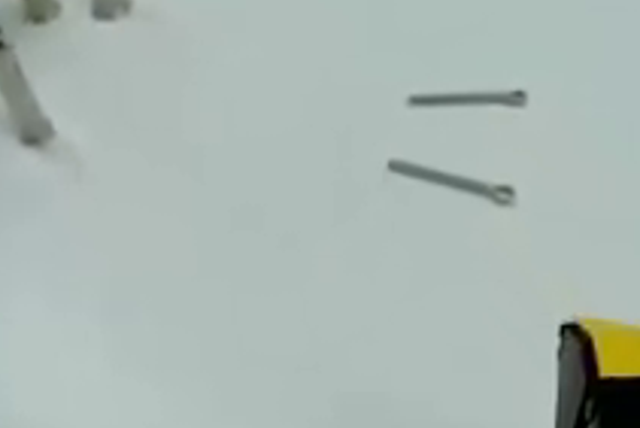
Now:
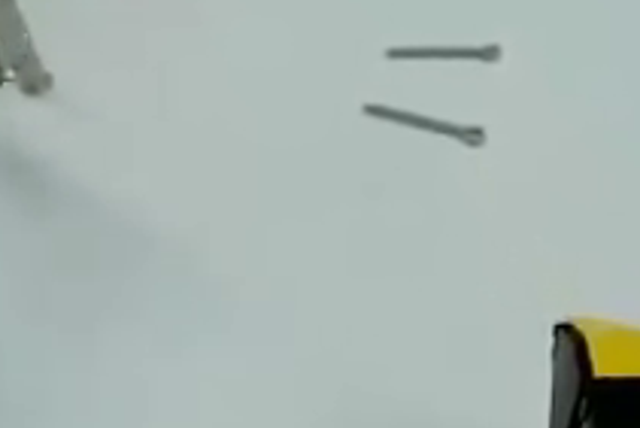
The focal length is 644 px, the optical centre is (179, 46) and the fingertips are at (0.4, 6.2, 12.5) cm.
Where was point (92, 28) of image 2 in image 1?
[95, 68]
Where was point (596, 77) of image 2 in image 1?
[623, 119]
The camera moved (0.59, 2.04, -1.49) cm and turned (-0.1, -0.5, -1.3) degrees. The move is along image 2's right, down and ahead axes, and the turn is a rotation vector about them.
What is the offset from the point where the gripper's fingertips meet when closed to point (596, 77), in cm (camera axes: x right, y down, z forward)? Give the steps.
In image 1: (623, 119)
Lens distortion: too large to triangulate
Depth ~ 23.7 cm
Right of the camera ~ 18.0 cm
Down from the camera ~ 1.3 cm
From the fingertips = (right, down, depth) - fingertips = (18.0, 1.3, 23.7) - (0.4, 6.2, 12.5) = (17.6, -4.9, 11.2) cm
Is that point where the fingertips would close? no
